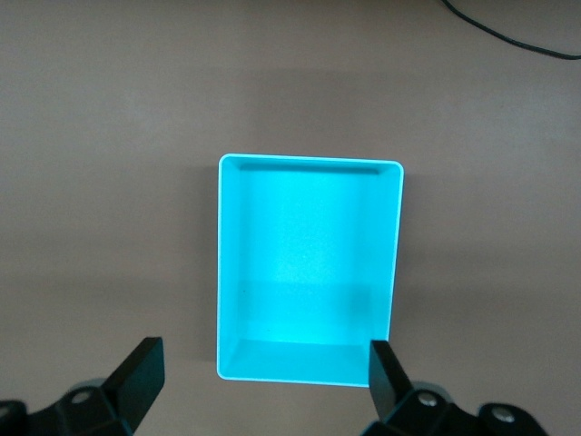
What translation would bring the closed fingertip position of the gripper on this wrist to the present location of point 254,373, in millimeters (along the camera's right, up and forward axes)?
(-44, -162, 339)

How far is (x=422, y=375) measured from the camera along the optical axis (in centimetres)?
58.5

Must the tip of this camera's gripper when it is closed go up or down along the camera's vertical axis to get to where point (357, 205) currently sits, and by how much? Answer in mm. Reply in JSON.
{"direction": "up", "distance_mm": 81}

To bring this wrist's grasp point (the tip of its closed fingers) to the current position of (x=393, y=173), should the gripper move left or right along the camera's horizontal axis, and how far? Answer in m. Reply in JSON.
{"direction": "right", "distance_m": 0.147}

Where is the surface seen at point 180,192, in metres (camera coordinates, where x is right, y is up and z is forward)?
(-0.177, 0.043, 0.551)

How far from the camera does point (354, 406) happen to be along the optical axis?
1.968ft

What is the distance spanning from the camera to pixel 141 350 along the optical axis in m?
0.136

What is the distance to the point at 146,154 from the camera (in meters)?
0.544

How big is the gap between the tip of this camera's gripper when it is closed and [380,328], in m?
0.387

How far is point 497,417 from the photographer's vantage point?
0.095 m

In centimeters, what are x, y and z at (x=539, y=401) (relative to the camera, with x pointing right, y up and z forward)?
(41.3, -30.4, 58.2)

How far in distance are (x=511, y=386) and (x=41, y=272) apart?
804mm

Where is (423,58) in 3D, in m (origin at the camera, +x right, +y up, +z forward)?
(0.193, 0.237, 0.514)

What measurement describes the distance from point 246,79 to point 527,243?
19.83 inches

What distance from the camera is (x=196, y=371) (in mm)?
595

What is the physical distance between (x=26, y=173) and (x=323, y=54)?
1.638 ft

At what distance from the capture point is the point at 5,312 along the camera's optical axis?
58.7cm

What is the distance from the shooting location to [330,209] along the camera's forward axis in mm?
545

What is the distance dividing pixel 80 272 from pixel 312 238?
386 mm

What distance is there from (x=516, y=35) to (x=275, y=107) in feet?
1.196

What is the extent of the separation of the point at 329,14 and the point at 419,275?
420mm

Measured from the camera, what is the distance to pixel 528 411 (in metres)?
0.584
